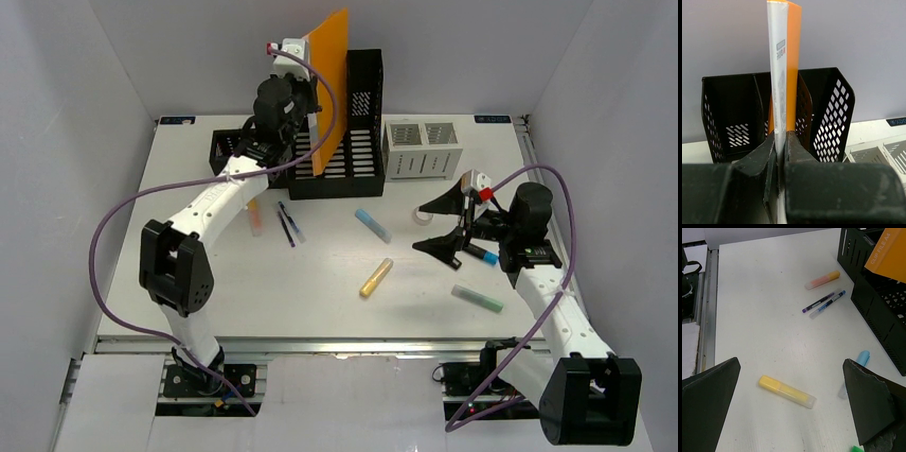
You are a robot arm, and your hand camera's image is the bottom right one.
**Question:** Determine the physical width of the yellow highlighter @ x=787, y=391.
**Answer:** 2.4 centimetres.

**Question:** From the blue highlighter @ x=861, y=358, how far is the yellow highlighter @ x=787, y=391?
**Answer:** 17.1 centimetres.

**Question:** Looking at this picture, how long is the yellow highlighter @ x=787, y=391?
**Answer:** 11.7 centimetres.

